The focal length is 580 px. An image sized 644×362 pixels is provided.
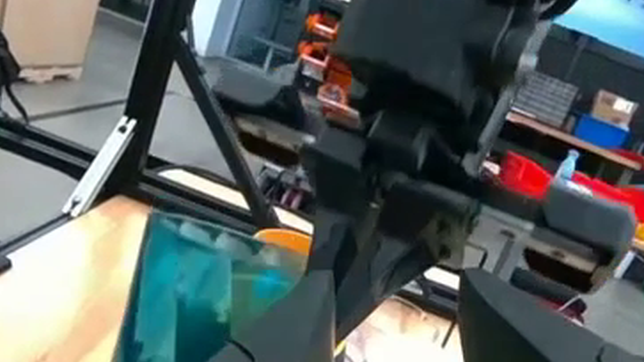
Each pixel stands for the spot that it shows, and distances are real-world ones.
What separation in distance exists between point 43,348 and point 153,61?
1.302 feet

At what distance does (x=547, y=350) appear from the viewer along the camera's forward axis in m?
0.070

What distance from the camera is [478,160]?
0.222 m

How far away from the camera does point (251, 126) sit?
0.863ft

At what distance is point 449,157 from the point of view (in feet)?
0.721

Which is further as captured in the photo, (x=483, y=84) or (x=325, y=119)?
(x=325, y=119)

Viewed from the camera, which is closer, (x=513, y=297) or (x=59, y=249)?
(x=513, y=297)

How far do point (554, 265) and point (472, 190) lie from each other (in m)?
0.045

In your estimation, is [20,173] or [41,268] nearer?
[41,268]

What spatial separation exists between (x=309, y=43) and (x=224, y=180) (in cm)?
173.8

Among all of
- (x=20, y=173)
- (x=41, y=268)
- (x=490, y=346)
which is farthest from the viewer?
(x=20, y=173)

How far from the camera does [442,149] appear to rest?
219mm

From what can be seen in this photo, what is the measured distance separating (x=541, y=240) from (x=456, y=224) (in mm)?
34

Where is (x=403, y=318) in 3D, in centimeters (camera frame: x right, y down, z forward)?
(10.5, 17.5, 72.4)

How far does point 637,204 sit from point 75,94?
340.1 centimetres

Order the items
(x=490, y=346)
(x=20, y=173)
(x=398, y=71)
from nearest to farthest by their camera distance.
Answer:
1. (x=490, y=346)
2. (x=398, y=71)
3. (x=20, y=173)

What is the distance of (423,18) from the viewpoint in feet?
0.623

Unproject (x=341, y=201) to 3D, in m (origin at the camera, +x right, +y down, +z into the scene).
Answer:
(0.008, 0.008, 0.234)

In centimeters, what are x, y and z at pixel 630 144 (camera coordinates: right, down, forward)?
(250.6, -29.5, 455.6)

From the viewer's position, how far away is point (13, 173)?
2.650 metres

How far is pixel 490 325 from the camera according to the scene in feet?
0.280

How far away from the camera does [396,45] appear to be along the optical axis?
7.52 inches

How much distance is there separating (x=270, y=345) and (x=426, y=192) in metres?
0.149
